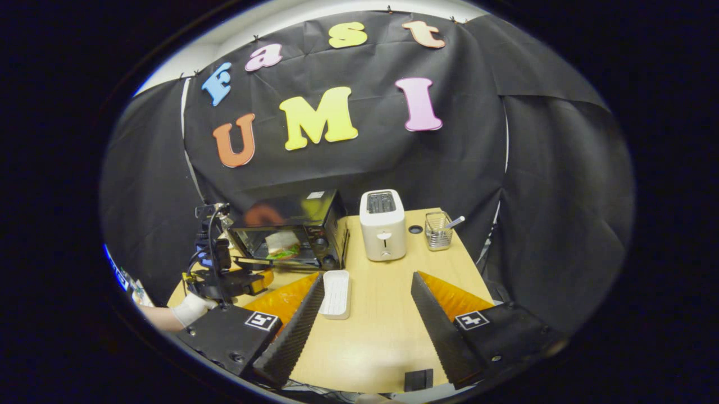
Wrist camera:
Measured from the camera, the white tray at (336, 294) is 406 millimetres away.
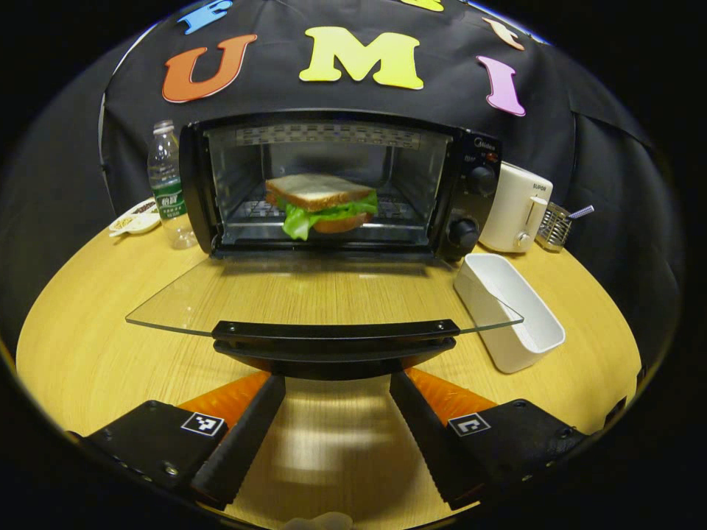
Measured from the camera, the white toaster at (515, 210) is 280 millimetres away.
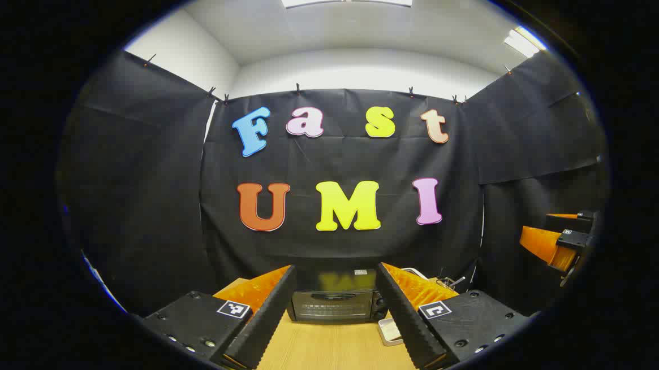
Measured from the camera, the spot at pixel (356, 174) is 942 millimetres away.
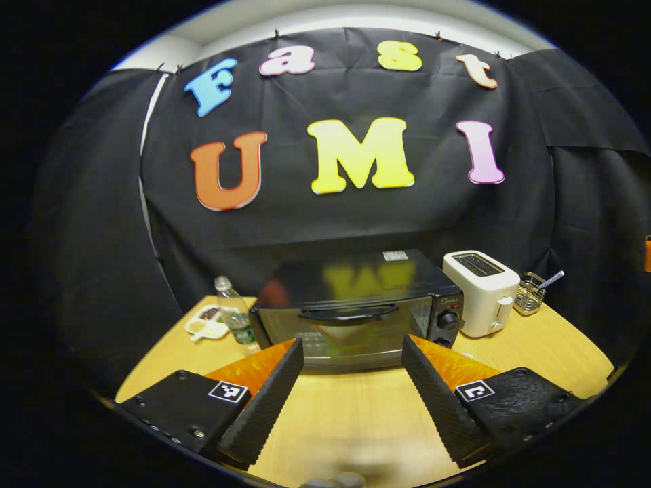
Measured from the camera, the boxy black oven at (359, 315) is 258 millimetres away.
